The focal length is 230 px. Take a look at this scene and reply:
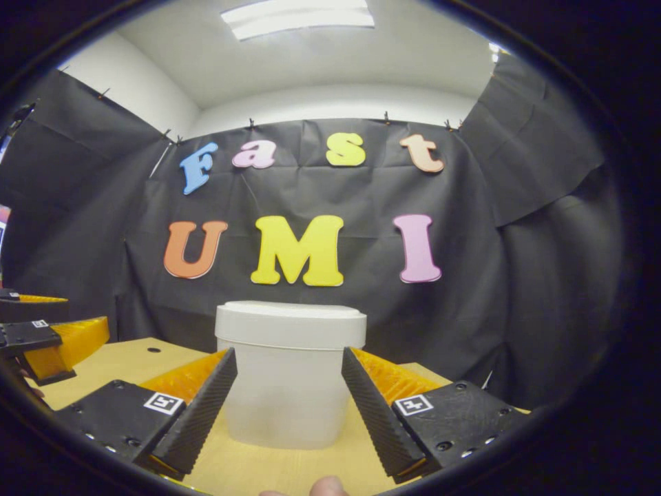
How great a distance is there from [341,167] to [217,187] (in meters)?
0.593

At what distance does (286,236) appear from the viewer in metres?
0.830

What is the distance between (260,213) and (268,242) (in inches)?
5.87

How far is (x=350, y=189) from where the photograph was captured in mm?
894

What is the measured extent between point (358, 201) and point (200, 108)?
2.132 m

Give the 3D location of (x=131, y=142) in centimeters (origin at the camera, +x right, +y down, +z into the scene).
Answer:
(-106.9, -72.0, 69.9)

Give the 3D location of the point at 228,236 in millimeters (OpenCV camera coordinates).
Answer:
(-422, -57, 842)

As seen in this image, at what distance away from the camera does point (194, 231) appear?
0.849 m

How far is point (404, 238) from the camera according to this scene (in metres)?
0.800

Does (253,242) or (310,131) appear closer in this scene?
(253,242)

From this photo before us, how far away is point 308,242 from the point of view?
2.698 ft

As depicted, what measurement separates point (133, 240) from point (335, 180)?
1.051 metres

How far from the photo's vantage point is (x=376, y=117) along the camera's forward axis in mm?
1090

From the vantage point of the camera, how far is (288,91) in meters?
1.520

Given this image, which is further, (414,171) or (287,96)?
(287,96)

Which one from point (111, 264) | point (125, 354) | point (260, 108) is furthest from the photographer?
point (260, 108)

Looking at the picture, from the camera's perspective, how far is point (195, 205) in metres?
0.894

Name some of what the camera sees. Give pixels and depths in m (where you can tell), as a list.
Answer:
- wooden table [124,362]: 0.356 m
- white garbage bin [290,386]
